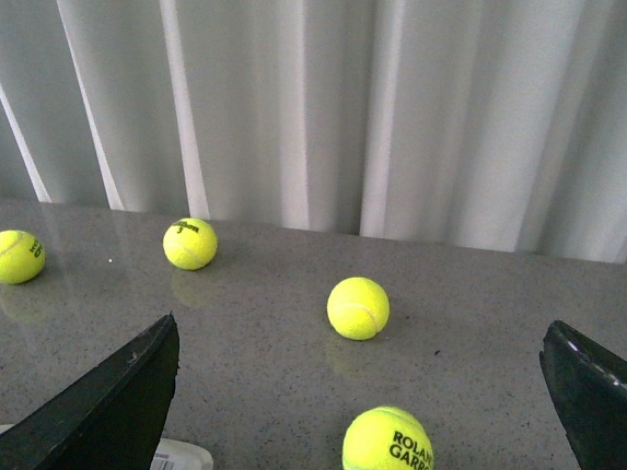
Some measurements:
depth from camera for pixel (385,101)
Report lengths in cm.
55.6cm
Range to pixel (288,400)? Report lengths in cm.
41.3cm
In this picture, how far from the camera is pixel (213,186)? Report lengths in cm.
67.8cm
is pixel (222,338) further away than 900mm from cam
no
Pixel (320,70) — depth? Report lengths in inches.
21.6in
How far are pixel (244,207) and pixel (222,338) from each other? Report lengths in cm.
28.1cm
